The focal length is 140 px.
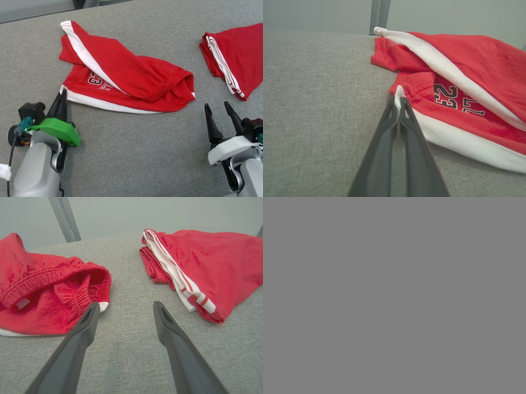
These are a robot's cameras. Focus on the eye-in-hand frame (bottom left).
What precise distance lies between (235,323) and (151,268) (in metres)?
0.119

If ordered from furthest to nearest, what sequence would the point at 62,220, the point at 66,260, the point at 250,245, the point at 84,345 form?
the point at 62,220 > the point at 250,245 > the point at 66,260 > the point at 84,345

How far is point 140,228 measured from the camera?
65.2 cm

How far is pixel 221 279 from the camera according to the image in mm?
168

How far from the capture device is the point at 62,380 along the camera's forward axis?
54mm

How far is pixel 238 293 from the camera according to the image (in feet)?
0.520

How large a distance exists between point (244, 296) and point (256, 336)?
0.046m

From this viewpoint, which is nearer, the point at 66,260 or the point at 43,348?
the point at 43,348

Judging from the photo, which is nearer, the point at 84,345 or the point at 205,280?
the point at 84,345

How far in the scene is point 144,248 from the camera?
0.775ft

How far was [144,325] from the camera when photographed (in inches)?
5.87

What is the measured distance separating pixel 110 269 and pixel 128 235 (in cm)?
16.9

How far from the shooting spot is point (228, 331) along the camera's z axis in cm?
14.4

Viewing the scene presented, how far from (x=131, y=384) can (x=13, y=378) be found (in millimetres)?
112

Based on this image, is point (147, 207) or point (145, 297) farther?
point (147, 207)

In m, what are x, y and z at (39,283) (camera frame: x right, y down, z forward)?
(-0.101, -0.013, 0.139)

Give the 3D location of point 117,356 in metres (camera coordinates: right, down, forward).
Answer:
(-0.014, 0.059, 0.127)

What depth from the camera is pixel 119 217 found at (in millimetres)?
605

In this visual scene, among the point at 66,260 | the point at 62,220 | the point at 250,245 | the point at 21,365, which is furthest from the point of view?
the point at 62,220

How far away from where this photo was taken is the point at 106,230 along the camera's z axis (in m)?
0.634

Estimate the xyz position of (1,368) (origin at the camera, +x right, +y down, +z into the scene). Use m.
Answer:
(-0.131, 0.074, 0.122)

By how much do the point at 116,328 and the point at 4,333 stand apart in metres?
0.130

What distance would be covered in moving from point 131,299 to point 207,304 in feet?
0.275
